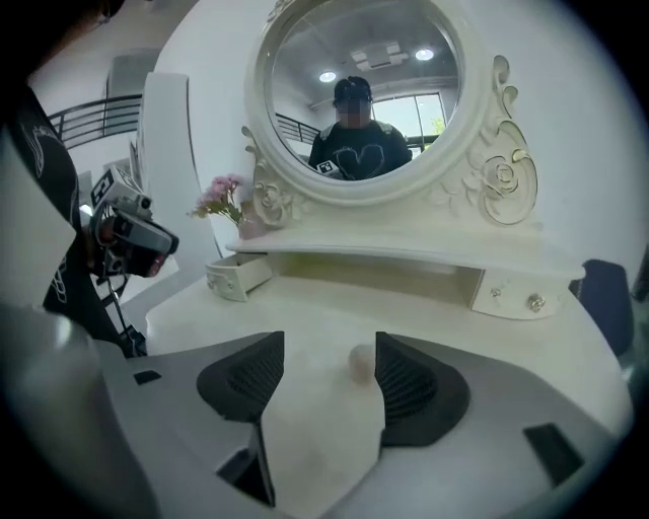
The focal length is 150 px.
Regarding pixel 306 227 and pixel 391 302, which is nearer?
pixel 391 302

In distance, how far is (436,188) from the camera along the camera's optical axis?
21.7 cm

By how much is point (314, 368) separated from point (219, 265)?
0.36 metres

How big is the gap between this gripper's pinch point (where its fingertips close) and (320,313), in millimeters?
134

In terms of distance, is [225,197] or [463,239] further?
[225,197]

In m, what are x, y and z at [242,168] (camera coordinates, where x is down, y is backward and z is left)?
(-0.322, -0.461, 0.291)

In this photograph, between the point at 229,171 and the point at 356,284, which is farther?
the point at 229,171

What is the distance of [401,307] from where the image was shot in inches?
8.49

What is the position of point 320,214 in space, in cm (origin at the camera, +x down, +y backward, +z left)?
(-10.6, -35.2, 0.9)

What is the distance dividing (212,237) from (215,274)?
64.2 cm

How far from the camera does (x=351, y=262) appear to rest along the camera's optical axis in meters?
0.37

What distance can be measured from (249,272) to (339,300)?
0.20 metres

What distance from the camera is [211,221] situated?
2.410 ft

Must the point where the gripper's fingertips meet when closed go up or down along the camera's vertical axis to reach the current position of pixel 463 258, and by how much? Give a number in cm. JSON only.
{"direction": "up", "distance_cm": 5.3}

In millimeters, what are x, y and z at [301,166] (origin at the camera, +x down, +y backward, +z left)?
(-214, -320, 53)

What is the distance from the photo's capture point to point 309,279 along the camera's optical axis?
1.110 feet

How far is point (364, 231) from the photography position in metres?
0.31

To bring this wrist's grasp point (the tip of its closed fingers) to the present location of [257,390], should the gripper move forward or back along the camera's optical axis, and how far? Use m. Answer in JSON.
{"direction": "back", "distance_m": 0.046}

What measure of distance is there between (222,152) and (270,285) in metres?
0.59

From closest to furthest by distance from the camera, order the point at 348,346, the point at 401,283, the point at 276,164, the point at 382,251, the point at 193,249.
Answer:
the point at 348,346
the point at 382,251
the point at 401,283
the point at 276,164
the point at 193,249

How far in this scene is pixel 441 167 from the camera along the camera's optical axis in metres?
0.19

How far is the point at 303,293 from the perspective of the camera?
0.965ft

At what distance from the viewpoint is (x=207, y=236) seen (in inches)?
29.01

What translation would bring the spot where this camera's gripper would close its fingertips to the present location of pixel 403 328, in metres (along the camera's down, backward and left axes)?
(0.040, -0.075, -0.111)

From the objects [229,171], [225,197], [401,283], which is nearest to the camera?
[401,283]

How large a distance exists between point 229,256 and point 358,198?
37.3 centimetres

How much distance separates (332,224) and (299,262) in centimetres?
14.4
